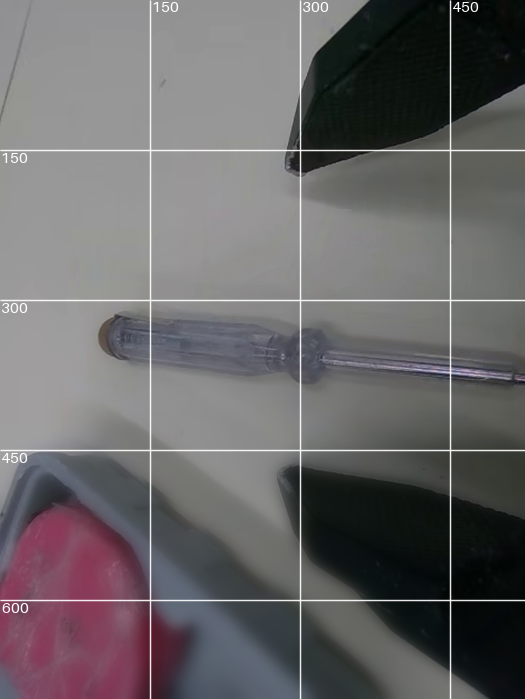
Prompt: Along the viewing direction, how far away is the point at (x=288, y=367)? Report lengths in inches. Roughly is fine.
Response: 4

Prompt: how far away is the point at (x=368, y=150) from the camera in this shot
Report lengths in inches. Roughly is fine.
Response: 4

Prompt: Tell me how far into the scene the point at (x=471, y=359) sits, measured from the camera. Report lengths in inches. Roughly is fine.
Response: 3

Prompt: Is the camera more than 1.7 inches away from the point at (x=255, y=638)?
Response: Yes

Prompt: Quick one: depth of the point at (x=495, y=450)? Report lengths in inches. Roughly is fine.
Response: 3

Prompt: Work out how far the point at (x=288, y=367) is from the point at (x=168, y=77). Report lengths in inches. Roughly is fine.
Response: 4

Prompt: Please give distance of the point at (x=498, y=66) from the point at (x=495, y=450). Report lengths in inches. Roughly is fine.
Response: 3

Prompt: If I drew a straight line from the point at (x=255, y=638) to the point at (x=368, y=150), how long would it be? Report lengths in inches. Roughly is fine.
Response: 4

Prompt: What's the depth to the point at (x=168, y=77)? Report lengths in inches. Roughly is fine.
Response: 6

